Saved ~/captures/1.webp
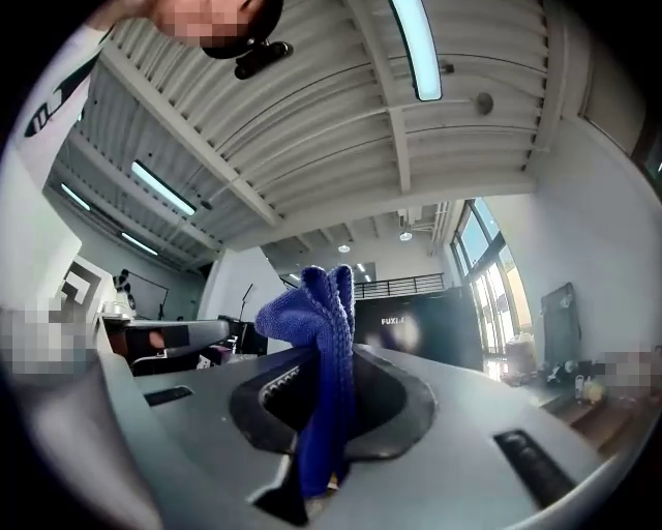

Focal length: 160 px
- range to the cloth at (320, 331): 3.6 inches.
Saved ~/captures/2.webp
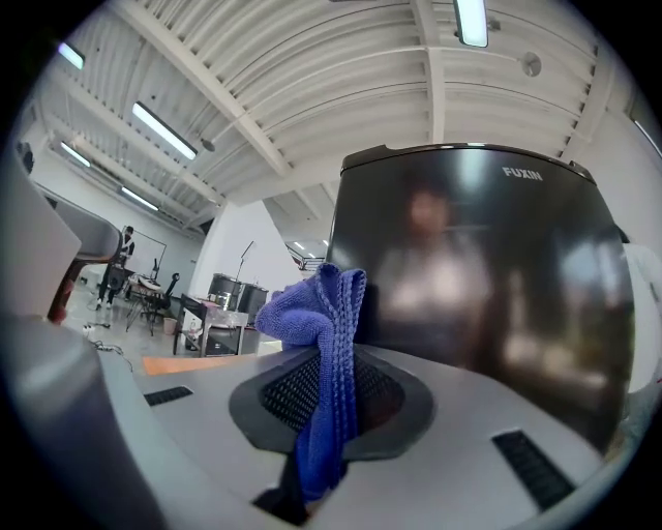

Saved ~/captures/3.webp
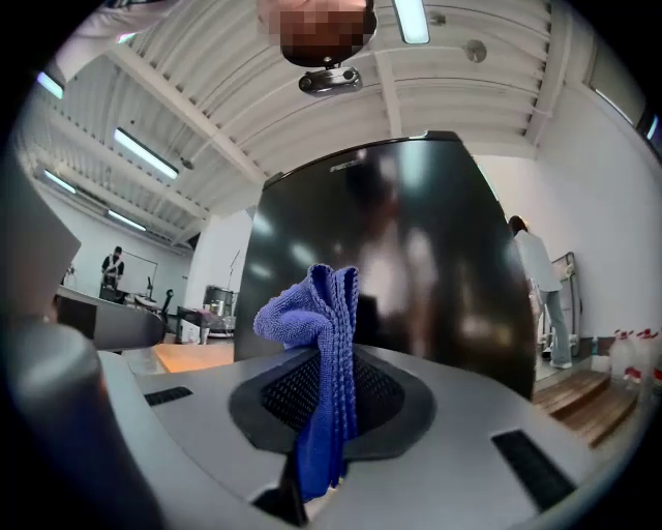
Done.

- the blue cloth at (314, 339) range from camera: 3.7 inches.
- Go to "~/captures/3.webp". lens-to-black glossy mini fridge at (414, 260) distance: 5.9 inches.
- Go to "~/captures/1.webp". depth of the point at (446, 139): 47.2 inches.
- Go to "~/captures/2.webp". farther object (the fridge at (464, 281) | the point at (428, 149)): The point at (428, 149).
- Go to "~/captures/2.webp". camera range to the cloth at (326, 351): 3.3 inches.
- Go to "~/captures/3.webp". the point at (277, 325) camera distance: 3.8 inches.
